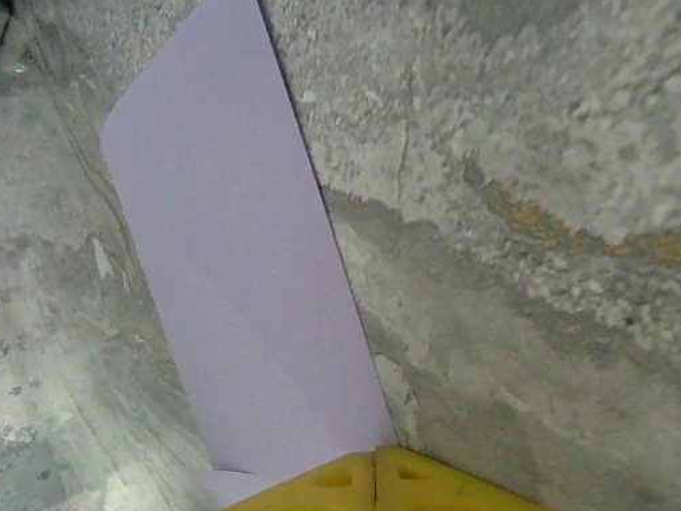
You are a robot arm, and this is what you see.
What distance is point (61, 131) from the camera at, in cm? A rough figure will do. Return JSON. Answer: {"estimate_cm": 22}
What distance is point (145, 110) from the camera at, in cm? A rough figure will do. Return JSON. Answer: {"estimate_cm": 14}
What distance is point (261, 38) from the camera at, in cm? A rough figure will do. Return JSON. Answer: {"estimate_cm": 9}
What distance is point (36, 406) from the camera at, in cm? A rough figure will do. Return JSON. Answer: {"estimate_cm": 66}
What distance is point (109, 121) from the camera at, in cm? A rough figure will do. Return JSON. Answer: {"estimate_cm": 16}
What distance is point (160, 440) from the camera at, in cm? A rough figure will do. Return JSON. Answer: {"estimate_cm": 22}
